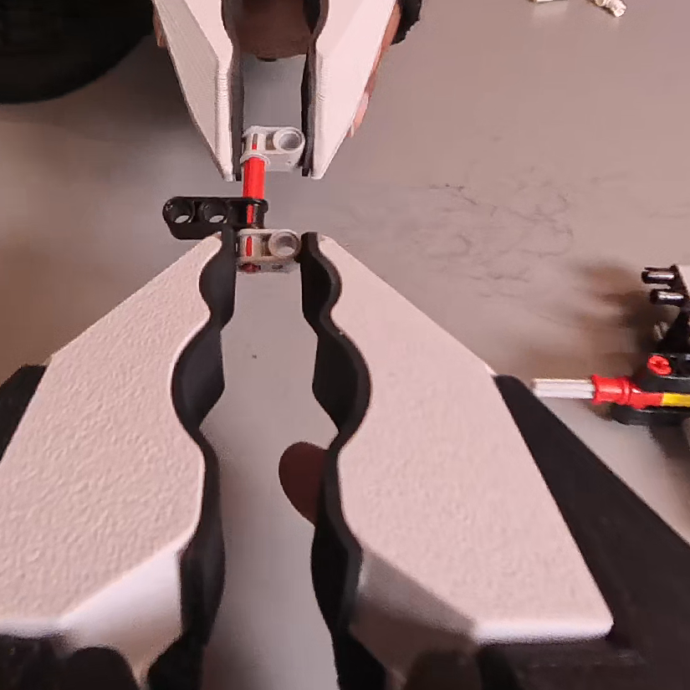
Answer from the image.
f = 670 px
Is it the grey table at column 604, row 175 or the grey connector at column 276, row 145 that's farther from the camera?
The grey table.
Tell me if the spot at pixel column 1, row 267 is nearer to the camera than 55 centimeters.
Yes.
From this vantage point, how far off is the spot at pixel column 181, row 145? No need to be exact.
27 centimeters.
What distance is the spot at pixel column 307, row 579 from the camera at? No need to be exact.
17 centimeters.
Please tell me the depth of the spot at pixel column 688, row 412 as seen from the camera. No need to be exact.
19 centimeters.
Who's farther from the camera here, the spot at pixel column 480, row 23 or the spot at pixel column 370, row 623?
The spot at pixel column 480, row 23.
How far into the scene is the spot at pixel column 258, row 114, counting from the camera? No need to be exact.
28 centimeters.
